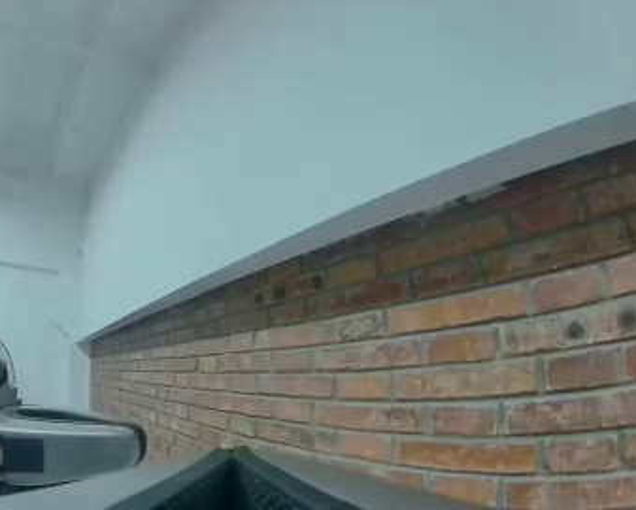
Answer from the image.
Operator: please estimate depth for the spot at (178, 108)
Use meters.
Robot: 1.100 meters
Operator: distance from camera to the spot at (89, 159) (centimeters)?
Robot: 214.9 centimeters
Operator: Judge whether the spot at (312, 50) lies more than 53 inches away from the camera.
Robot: No
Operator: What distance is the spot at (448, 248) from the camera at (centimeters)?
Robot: 51.5 centimeters
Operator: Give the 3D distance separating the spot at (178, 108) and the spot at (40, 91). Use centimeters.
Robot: 166.7 centimeters
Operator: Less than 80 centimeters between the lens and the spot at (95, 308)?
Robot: No
